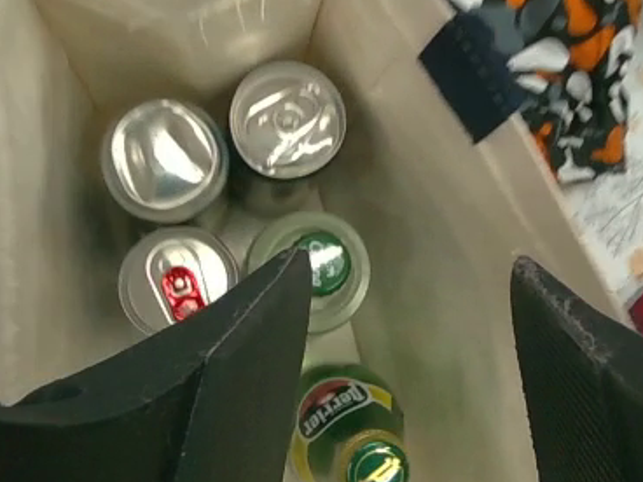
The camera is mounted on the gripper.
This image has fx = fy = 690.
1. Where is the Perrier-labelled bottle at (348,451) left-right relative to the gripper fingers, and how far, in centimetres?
2.3 cm to the left
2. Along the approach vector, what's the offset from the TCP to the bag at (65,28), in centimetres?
roughly 12.9 cm
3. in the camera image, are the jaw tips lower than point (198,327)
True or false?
false
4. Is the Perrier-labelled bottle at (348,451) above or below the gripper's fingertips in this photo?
below
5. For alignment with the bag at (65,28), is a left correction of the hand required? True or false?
true
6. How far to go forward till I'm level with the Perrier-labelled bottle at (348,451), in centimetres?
roughly 0.8 cm
